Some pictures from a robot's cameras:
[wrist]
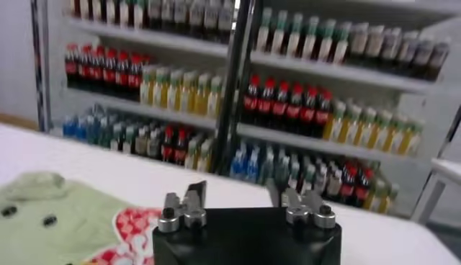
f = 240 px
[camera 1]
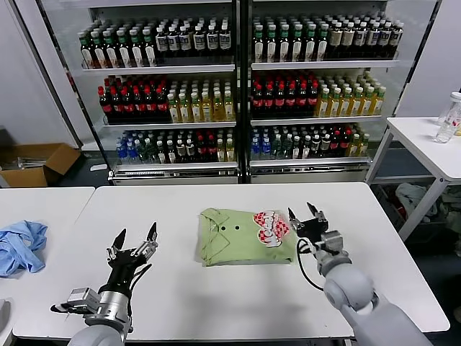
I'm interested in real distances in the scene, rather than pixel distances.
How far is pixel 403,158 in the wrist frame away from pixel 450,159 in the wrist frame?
90.2 centimeters
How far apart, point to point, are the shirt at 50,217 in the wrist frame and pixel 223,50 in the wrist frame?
98.9 centimeters
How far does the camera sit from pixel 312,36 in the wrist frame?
111.1 centimeters
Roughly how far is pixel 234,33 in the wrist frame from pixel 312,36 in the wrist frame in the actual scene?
37.8 centimeters
